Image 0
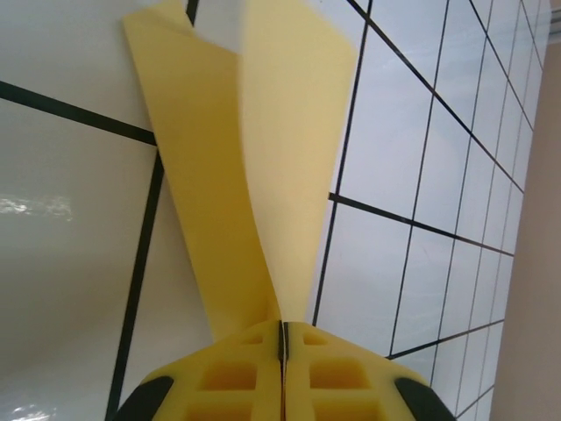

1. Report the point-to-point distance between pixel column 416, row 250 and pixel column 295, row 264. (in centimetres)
14.0
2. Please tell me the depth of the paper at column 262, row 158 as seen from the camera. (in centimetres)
14.3
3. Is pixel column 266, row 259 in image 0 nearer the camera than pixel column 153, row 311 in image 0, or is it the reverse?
pixel column 153, row 311 in image 0
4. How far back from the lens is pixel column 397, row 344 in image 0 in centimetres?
26.0
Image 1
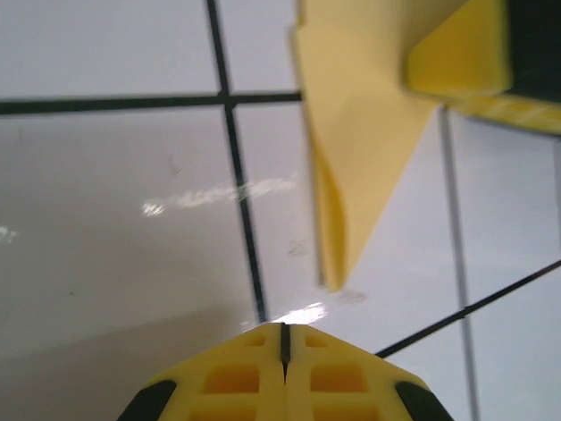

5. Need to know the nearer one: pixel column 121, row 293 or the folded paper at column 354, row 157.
pixel column 121, row 293
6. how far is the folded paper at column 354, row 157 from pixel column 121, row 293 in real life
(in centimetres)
8.9
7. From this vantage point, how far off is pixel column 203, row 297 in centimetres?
10.4
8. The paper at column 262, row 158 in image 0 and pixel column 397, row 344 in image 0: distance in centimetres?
19.4
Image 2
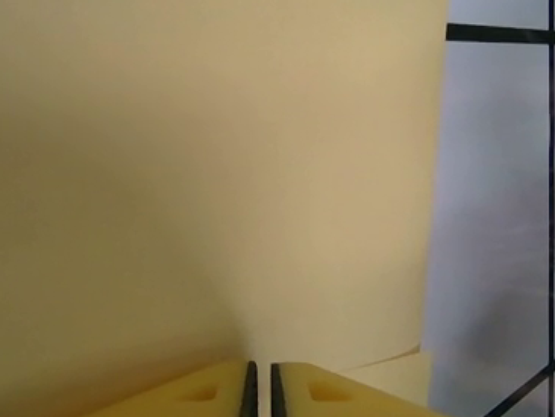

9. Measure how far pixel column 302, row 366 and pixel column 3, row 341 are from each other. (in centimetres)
4.1
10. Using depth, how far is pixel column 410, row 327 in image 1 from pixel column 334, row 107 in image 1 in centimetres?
9.4
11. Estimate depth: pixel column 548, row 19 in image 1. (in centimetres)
10.2
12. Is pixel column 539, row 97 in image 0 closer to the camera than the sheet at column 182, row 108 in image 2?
No
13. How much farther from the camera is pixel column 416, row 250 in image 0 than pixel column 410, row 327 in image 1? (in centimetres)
12.1
